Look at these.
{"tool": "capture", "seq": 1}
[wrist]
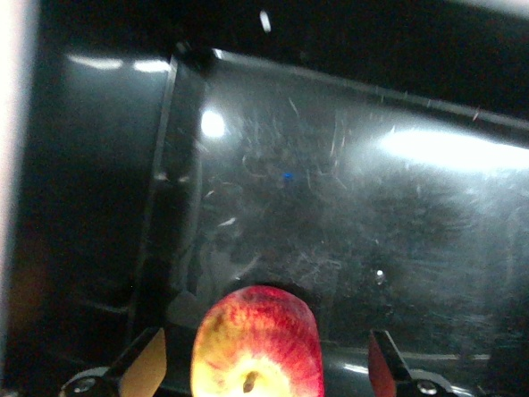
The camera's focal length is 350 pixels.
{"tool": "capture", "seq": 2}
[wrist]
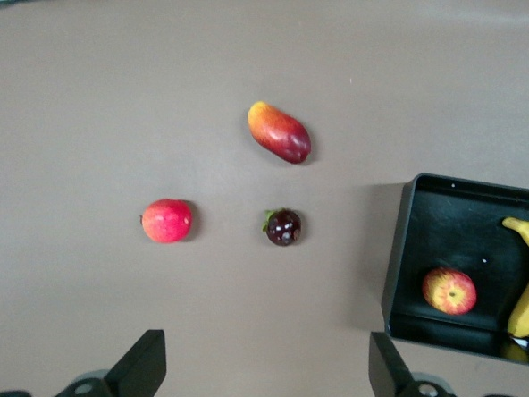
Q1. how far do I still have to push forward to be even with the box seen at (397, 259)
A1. roughly 13.2 in

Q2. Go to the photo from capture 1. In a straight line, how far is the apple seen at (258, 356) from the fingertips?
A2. roughly 0.3 in

